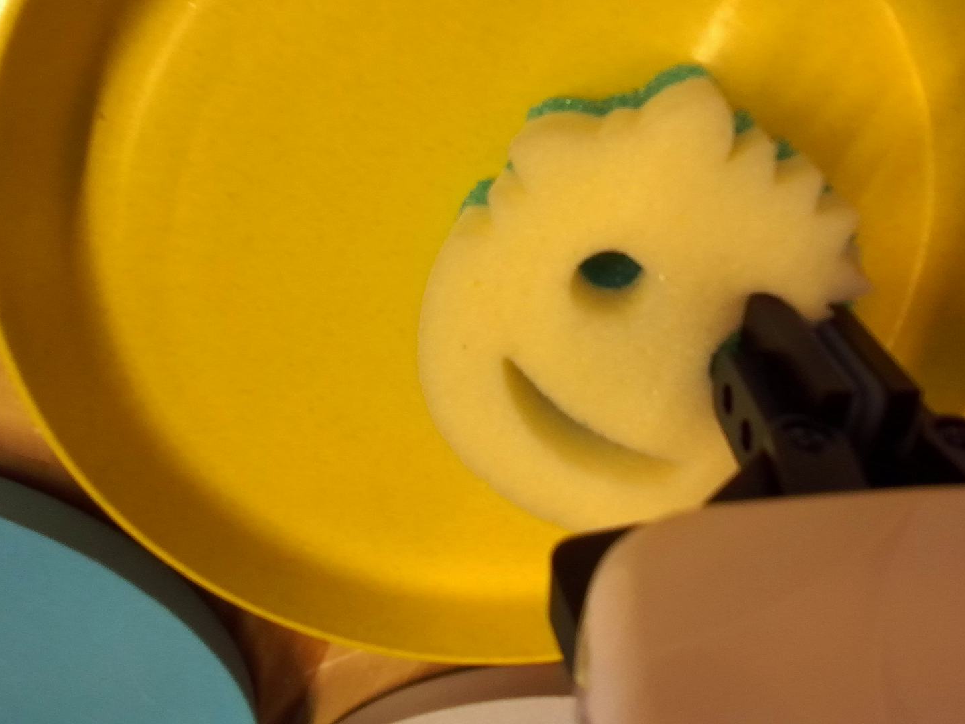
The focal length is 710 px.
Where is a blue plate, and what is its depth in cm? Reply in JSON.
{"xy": [38, 627], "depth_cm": 25.5}
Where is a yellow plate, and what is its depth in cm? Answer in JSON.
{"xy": [239, 149], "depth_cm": 17.0}
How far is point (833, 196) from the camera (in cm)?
14.1
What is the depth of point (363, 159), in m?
0.17
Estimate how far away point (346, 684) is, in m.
0.28
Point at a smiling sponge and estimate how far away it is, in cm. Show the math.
Pixel: (651, 214)
Edges: (490, 485), (753, 125)
Apparent span = sqrt((753 - 490)^2 + (485 - 125)^2) = 446 px
True span: about 9.5 cm
Distance = focal length * true span / apparent span = 710 * 9.5 / 446 = 15.1 cm
